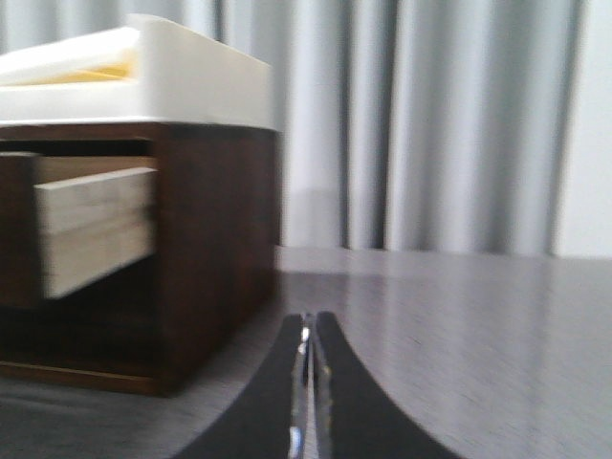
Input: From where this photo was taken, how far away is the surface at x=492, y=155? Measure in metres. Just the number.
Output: 0.774
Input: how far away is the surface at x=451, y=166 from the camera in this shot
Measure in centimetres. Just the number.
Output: 77.3
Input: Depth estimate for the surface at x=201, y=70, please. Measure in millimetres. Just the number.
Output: 397
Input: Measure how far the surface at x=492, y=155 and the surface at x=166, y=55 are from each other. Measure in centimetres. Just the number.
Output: 58.8
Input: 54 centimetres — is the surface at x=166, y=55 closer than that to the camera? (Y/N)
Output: Y.
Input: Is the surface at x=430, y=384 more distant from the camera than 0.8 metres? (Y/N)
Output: N.
